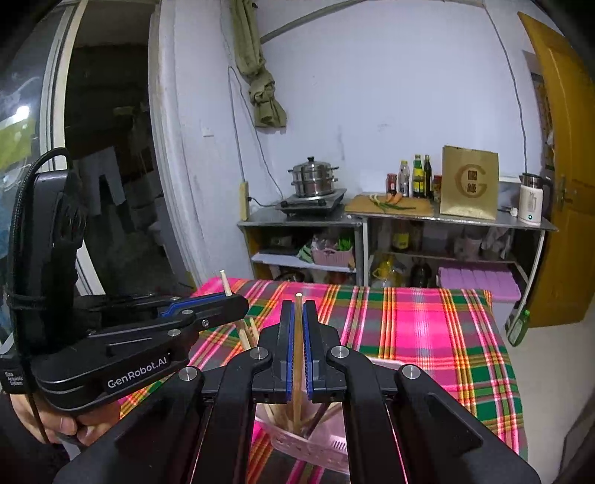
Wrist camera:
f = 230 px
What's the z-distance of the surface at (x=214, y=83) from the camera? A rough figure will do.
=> roughly 101 centimeters
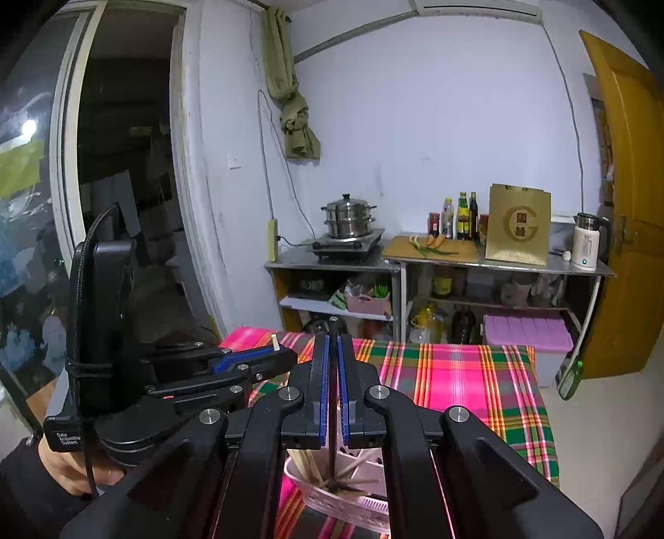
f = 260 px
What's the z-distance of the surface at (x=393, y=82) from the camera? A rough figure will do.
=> roughly 114 centimeters
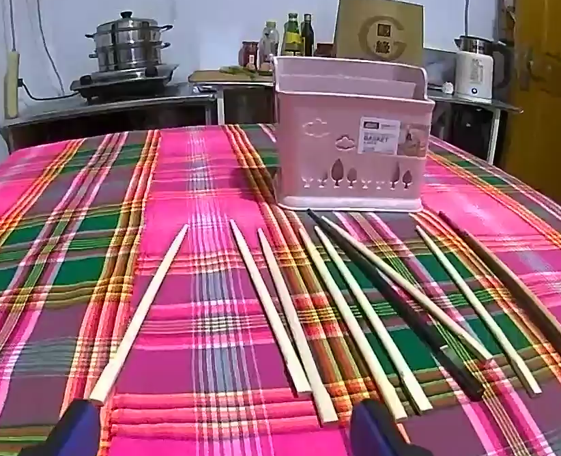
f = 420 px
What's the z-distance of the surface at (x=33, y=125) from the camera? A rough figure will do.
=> roughly 127 centimeters
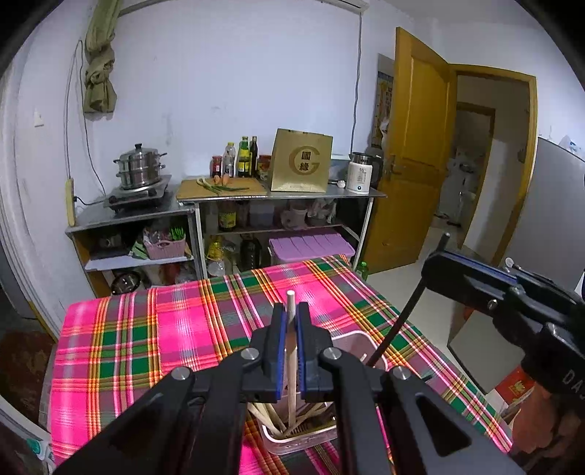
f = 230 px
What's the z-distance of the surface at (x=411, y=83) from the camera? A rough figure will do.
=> roughly 101 centimeters
